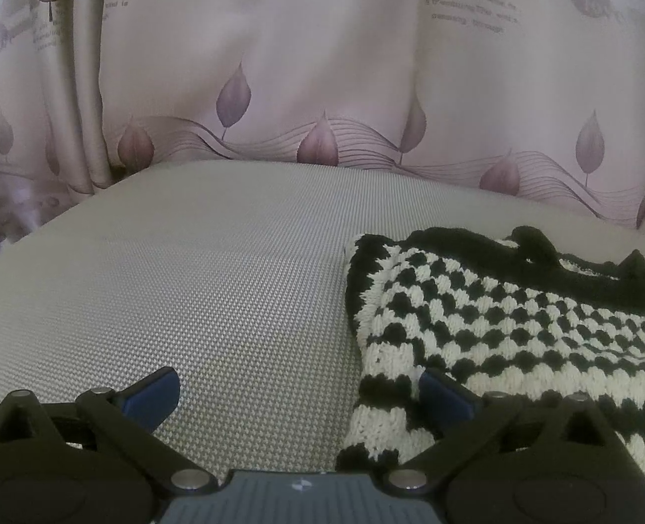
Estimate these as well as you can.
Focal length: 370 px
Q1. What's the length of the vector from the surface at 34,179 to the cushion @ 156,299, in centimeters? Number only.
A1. 65.1

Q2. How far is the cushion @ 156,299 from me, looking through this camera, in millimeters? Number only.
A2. 221

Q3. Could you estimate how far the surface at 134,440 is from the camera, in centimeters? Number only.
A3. 6.8

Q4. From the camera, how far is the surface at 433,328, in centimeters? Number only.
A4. 17.0

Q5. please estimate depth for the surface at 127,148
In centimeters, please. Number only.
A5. 48.5

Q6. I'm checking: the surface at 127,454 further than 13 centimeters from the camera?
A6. nope

